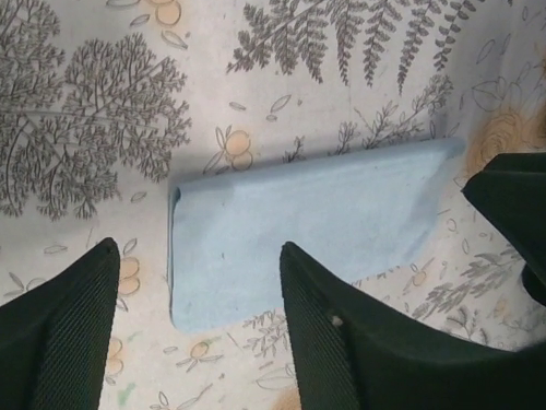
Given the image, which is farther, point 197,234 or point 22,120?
point 197,234

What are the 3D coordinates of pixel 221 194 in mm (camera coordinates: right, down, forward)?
(-19, -4, 172)

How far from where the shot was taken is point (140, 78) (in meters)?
0.142

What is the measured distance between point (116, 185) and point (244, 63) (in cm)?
6.0

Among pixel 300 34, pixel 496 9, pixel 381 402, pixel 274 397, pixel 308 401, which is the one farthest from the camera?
pixel 274 397

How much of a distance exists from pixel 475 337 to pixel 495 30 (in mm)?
206

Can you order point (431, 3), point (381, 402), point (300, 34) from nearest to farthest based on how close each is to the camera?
point (381, 402) → point (300, 34) → point (431, 3)

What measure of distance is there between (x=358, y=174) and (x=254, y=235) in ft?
0.168

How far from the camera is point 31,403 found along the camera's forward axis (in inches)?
2.75

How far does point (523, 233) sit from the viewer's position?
20.6 centimetres

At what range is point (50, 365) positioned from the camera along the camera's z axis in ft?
0.258

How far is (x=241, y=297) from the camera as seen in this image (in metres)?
0.205

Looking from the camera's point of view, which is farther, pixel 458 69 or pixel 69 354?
pixel 458 69

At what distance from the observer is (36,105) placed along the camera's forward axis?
0.421 ft

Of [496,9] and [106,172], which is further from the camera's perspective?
[496,9]

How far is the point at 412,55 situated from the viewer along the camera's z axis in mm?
200

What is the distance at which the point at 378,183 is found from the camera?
0.213 m

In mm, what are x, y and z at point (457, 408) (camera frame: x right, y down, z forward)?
(20, 22, 55)

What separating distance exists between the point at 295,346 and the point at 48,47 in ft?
0.350

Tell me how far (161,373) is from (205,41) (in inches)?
5.40

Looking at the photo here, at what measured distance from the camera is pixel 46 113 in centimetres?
13.1

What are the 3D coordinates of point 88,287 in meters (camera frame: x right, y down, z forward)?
(-0.043, 0.019, 0.106)

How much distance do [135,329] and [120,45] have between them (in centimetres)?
10.8
